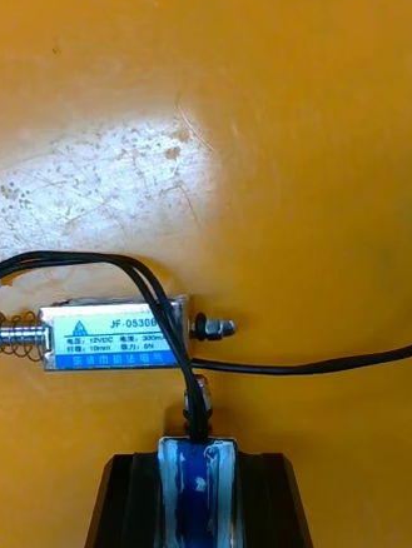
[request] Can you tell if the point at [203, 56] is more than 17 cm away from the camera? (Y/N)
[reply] N
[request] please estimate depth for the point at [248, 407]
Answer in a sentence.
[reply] In this image, the depth of the point at [248, 407] is roughly 11.4 cm.
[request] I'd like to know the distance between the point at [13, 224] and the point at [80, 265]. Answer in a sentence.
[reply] Taking depth into account, the point at [13, 224] and the point at [80, 265] are 1.9 cm apart.
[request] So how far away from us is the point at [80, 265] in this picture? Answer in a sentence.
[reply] The image puts the point at [80, 265] at a depth of 11.4 cm.
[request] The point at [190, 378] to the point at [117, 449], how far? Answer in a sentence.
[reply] A straight line from the point at [190, 378] to the point at [117, 449] would be 3.0 cm long.
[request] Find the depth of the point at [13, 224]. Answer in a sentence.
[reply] Judging by eye, the point at [13, 224] is 11.4 cm from the camera.
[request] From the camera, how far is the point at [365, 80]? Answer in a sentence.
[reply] The distance from the camera to the point at [365, 80] is 10.6 cm.
